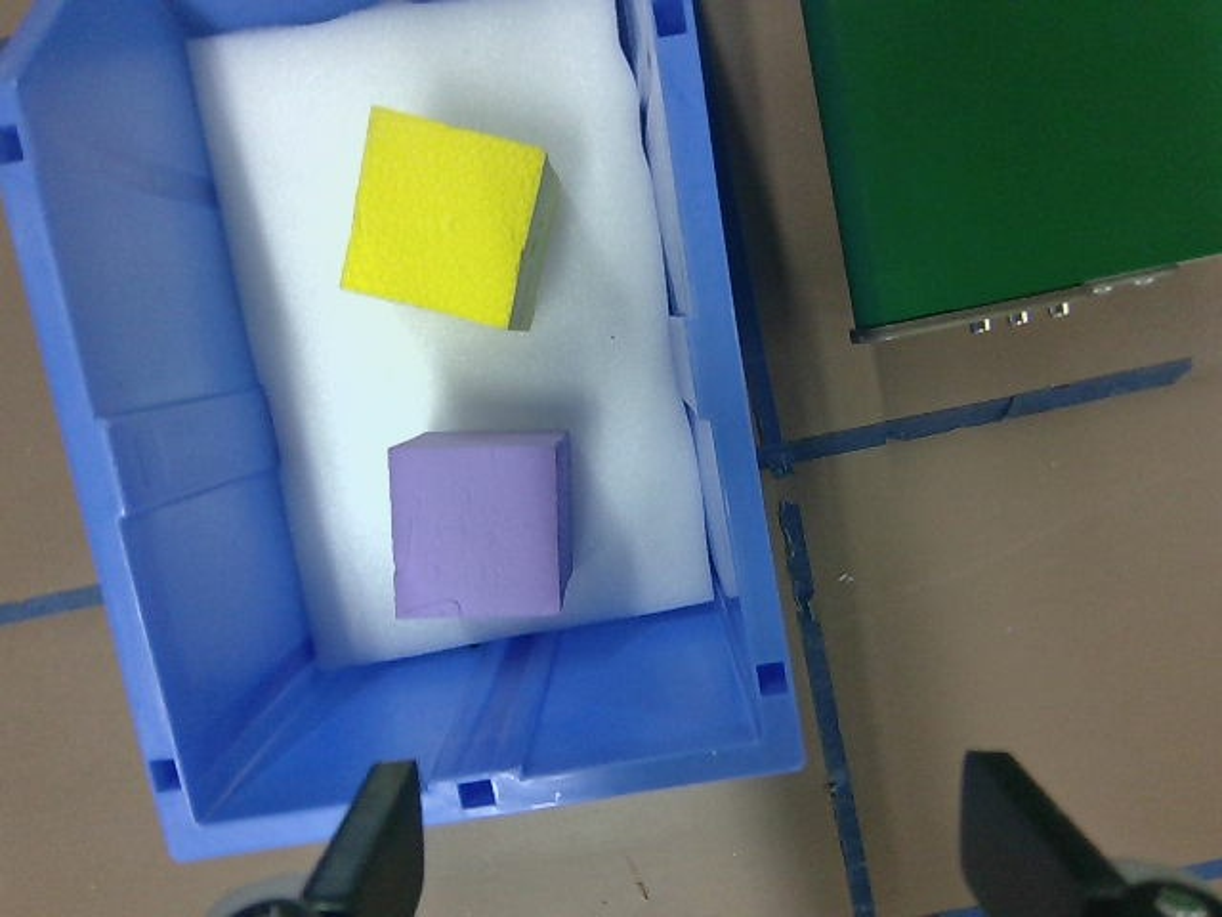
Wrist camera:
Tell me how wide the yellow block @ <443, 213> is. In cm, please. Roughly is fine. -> 6
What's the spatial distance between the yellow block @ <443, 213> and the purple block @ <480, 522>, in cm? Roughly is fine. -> 11
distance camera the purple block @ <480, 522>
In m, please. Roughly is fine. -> 0.30
